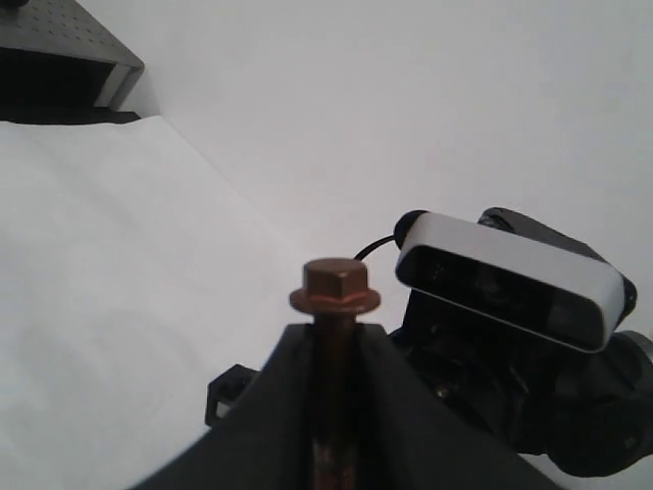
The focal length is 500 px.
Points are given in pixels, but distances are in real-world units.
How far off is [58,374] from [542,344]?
30.1 centimetres

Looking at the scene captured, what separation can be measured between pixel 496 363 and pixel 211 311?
35.7 centimetres

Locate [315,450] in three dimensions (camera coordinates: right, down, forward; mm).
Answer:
(-2, 48, 106)

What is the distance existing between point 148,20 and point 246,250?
373 millimetres

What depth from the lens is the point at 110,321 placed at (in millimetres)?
398

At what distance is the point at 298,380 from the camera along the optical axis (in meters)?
0.089

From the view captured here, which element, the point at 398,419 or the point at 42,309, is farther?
the point at 42,309

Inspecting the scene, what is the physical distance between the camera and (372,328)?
0.112 m

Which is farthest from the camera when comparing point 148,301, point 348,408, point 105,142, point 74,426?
point 105,142

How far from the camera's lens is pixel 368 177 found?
0.700 meters

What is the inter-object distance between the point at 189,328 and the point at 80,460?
164 mm

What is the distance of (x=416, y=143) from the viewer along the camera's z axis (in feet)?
2.205

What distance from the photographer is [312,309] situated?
0.341 feet

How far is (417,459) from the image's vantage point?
65mm

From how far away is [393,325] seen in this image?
740 mm

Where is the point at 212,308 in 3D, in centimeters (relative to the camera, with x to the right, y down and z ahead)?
(-11.4, 8.5, 50.0)

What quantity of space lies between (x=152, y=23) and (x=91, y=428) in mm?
596

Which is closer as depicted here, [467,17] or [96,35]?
[467,17]

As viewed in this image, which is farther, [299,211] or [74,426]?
[299,211]

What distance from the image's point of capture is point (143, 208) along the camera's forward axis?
554mm

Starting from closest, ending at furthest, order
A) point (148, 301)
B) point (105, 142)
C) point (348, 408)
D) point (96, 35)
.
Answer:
point (348, 408) < point (148, 301) < point (105, 142) < point (96, 35)

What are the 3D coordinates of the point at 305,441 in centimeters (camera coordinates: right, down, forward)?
(-0.4, 3.9, 9.0)

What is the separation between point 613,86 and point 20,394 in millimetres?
654
